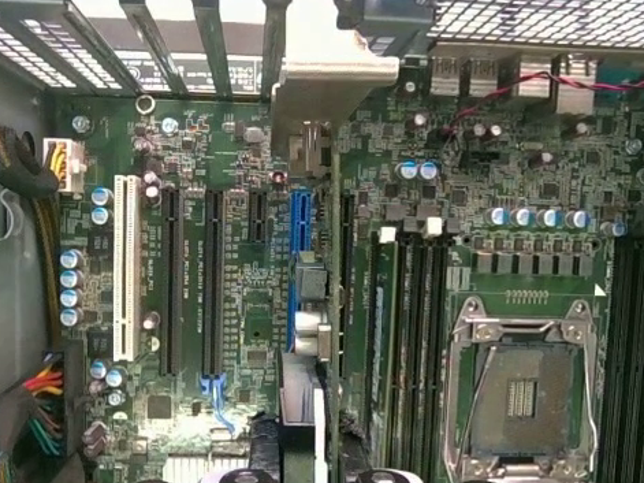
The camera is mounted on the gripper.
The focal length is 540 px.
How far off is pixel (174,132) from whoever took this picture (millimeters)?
253

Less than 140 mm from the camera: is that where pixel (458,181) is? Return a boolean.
false

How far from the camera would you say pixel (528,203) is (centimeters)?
27.7

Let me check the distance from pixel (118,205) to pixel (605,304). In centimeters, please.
24.5

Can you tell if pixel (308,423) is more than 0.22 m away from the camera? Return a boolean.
false

